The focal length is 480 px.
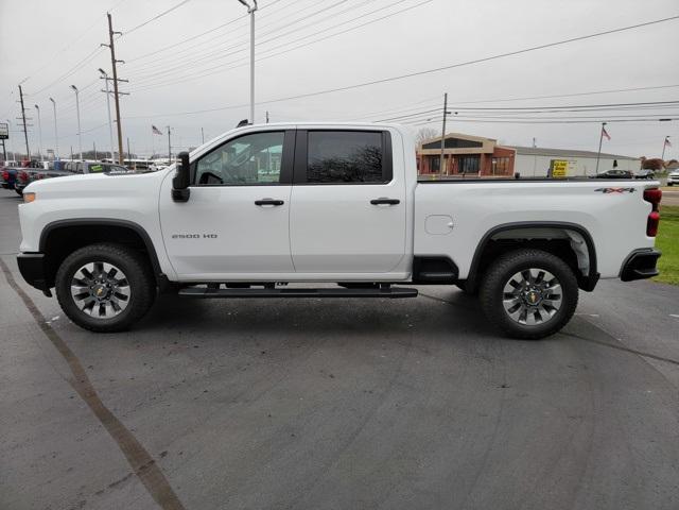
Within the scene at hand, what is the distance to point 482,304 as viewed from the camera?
480 cm

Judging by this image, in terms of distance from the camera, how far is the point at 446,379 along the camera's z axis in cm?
391

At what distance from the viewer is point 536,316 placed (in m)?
4.76

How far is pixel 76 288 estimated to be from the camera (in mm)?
4777

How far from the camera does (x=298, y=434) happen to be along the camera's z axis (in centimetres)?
309

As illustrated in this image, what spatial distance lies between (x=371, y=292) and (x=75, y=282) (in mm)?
2931

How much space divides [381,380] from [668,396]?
2.15 meters

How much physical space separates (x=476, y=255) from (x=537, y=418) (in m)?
1.73

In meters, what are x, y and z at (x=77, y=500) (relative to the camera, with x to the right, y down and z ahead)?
(-1.32, 1.24, 2.45)

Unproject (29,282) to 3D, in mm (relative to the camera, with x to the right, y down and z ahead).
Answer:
(-3052, 266, 4754)

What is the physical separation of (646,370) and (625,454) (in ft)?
5.01

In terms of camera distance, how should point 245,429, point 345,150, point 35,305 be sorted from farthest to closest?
1. point 35,305
2. point 345,150
3. point 245,429

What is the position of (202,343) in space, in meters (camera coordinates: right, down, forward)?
(-1.32, 0.85, 4.65)

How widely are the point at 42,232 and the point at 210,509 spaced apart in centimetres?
355

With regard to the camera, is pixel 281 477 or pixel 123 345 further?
pixel 123 345

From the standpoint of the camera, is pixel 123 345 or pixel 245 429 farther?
pixel 123 345

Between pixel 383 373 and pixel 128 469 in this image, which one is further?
pixel 383 373

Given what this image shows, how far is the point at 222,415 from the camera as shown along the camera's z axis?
3.30 meters

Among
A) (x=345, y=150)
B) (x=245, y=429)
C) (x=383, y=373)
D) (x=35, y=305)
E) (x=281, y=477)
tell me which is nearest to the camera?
(x=281, y=477)

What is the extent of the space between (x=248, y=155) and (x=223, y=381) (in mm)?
2150

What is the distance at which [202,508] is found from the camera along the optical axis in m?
2.40

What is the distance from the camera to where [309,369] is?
13.4 ft

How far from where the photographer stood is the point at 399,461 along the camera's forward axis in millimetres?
2803
